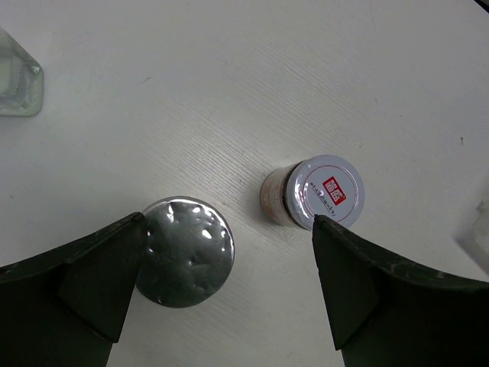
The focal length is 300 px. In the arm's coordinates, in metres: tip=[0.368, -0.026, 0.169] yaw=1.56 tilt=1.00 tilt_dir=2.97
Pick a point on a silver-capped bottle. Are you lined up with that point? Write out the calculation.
Silver-capped bottle: at (185, 251)
Where the gripper would land, going straight down: (223, 219)
Offset right in the image ≈ -0.021 m
Offset up in the image ≈ -0.016 m
Image right, in the arm's axes = (cos(yaw), sin(yaw)) = (cos(1.56), sin(1.56)) = (0.011, 1.000)
Image up, in the arm's axes = (-sin(yaw), cos(yaw)) = (-1.000, 0.011)
Move = offset right * image right + offset up * image up = -0.021 * (0.011, 1.000) + (-0.016) * (-1.000, 0.011) = (0.016, -0.021) m
Target = tip + move = (0.368, -0.026) + (0.016, -0.021) = (0.384, -0.047) m
Distance to move = sqrt(0.016^2 + (-0.021)^2) = 0.026 m
Lined up (within 0.02 m)? 0.026 >= 0.02, so no
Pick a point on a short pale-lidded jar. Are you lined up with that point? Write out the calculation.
Short pale-lidded jar: at (325, 192)
Where the gripper would land, going straight down: (223, 219)
Offset right in the image ≈ 0.085 m
Offset up in the image ≈ 0.019 m
Image right, in the arm's axes = (cos(yaw), sin(yaw)) = (cos(1.56), sin(1.56)) = (0.011, 1.000)
Image up, in the arm's axes = (-sin(yaw), cos(yaw)) = (-1.000, 0.011)
Move = offset right * image right + offset up * image up = 0.085 * (0.011, 1.000) + 0.019 * (-1.000, 0.011) = (-0.018, 0.085) m
Target = tip + move = (0.368, -0.026) + (-0.018, 0.085) = (0.350, 0.059) m
Distance to move = sqrt((-0.018)^2 + 0.085^2) = 0.087 m
Lined up (within 0.02 m)? 0.087 >= 0.02, so no
